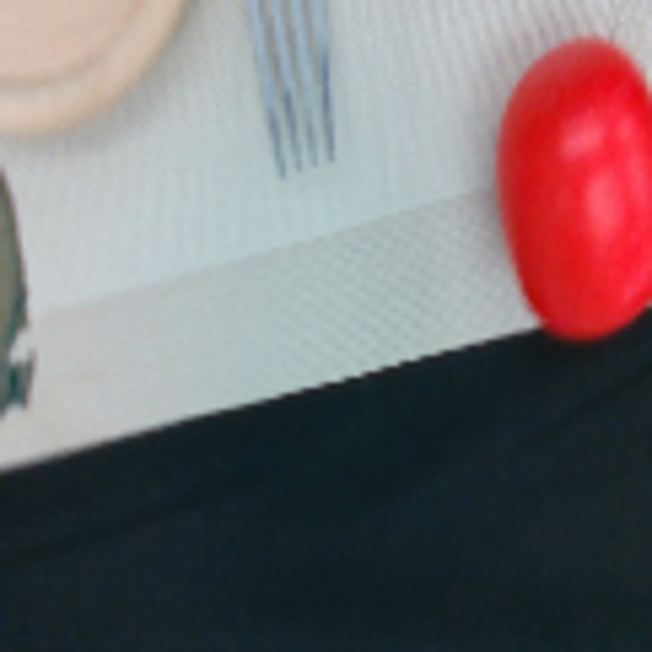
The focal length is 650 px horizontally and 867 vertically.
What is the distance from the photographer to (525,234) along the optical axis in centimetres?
20.7

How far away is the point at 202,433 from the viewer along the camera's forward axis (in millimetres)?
257

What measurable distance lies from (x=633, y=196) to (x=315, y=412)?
0.123m

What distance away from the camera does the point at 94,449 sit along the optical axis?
25.9 cm

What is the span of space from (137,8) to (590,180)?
0.462 feet

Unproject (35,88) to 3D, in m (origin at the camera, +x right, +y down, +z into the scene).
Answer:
(-0.091, -0.056, 0.207)

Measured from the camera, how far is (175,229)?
23.2cm

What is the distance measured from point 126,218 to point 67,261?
0.084ft

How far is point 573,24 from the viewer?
8.31 inches

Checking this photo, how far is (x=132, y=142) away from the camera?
8.69 inches

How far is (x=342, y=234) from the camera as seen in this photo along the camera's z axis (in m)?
0.234

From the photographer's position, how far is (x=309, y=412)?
0.832 ft

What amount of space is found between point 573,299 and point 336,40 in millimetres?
96

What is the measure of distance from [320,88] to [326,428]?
97 mm

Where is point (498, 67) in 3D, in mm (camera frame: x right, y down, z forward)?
(56, -63, 216)

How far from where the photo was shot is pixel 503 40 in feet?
0.700

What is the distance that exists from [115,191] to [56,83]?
3.2cm

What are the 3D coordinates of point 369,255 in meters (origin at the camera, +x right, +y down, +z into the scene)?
(0.016, -0.019, 0.237)
